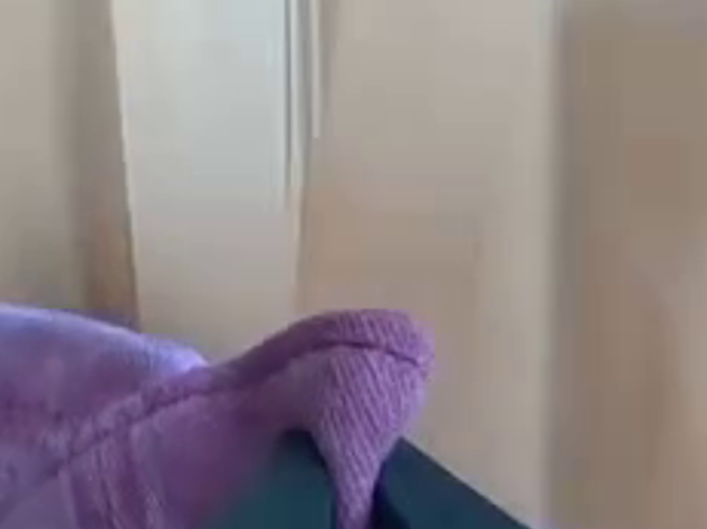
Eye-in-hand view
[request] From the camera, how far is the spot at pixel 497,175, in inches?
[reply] Around 7.5in.
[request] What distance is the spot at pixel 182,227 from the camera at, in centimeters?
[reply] It's about 20.8cm away.
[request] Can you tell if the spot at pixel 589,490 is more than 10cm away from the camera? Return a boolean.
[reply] True
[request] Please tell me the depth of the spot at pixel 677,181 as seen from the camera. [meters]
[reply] Estimated at 0.185m.
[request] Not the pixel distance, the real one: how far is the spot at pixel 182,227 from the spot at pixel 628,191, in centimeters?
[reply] I get 8.9cm.
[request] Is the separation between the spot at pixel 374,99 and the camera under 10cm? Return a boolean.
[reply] False
